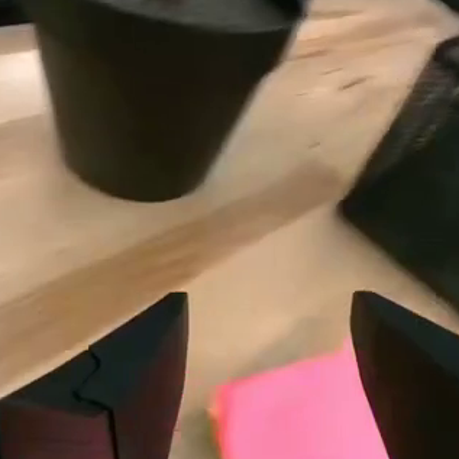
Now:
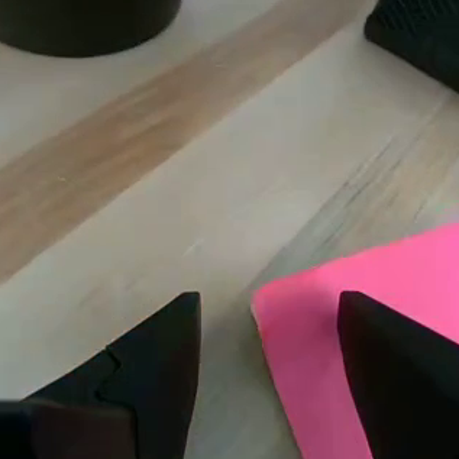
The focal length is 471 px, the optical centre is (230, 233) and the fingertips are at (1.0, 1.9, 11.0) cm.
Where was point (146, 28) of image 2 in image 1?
[182, 186]
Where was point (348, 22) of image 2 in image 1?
[324, 201]
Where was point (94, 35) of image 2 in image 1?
[149, 181]
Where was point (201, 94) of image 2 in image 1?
[213, 241]
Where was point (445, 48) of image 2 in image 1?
[392, 231]
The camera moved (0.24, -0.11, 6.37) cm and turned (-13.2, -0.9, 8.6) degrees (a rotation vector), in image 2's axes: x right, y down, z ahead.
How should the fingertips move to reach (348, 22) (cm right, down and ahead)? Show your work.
Same point in image 1: (324, 201)
Lens distortion: small
With the camera's turn undone = (324, 201) rotated by (13.2, 0.9, -8.6) degrees = (322, 73)
Parallax in y = 73 - 22 = 51 px
Pixels from centre = 73 - 233 = -160 px
Depth = (focal length · move down - pixels from centre · move ahead) / parallax = (471 · (-0.11) - (-160) · 6.37) / 51 = (-51.81 - (-1019.2)) / 51 = 967.39 / 51 = 19.0 cm
Right of the camera = (x - centre x) · depth / focal length = (348 - 230) · 19.0 / 471 = 4.8 cm
Down from the camera = (y - centre y) · depth / focal length = (22 - 233) · 19.0 / 471 = -8.5 cm
Offset = (right, down, depth) - fingertips = (4.8, -8.5, 19.0) - (1.0, 1.9, 11.0) = (3.8, -10.4, 8.0) cm
If I closed now, would that point be between the fingertips? no
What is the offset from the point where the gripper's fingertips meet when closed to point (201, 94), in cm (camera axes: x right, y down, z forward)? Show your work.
Same point in image 1: (213, 241)
Lens distortion: small
With the camera's turn undone = (213, 241) rotated by (13.2, 0.9, -8.6) degrees = (213, 133)
Parallax in y = 133 - 94 = 39 px
Pixels from centre = 133 - 233 = -100 px
Depth = (focal length · move down - pixels from centre · move ahead) / parallax = (471 · (-0.11) - (-100) · 6.37) / 39 = (-51.81 - (-637)) / 39 = 585.19 / 39 = 15.0 cm
Right of the camera = (x - centre x) · depth / focal length = (201 - 230) · 15.0 / 471 = -0.9 cm
Down from the camera = (y - centre y) · depth / focal length = (94 - 233) · 15.0 / 471 = -4.4 cm
Offset = (right, down, depth) - fingertips = (-0.9, -4.4, 15.0) - (1.0, 1.9, 11.0) = (-1.9, -6.3, 4.0) cm
If I closed now, would that point be between the fingertips? no
